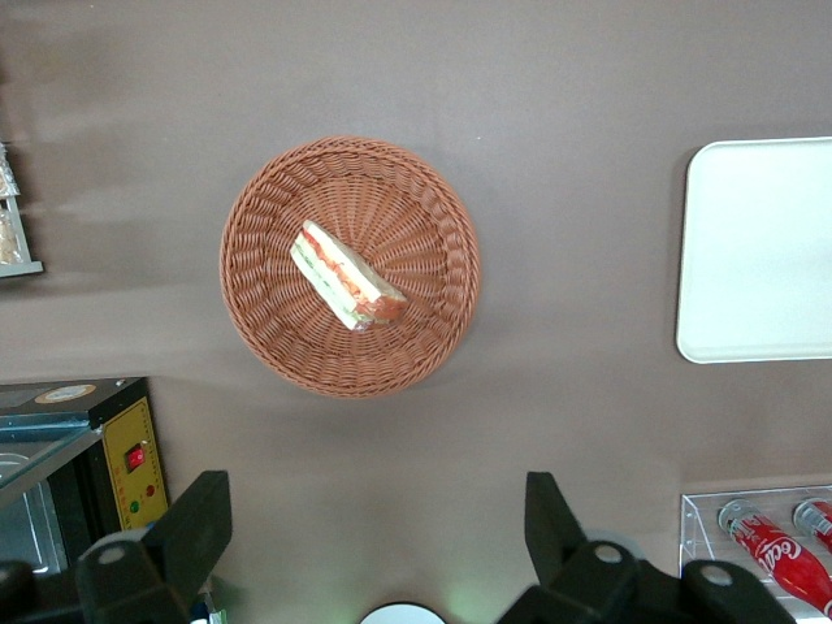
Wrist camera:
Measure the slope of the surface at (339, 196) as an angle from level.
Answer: 1 deg
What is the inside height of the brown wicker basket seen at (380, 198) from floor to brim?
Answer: 1.7 in
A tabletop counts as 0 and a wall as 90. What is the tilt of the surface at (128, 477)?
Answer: 90 deg
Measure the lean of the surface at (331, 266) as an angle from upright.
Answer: 51 deg
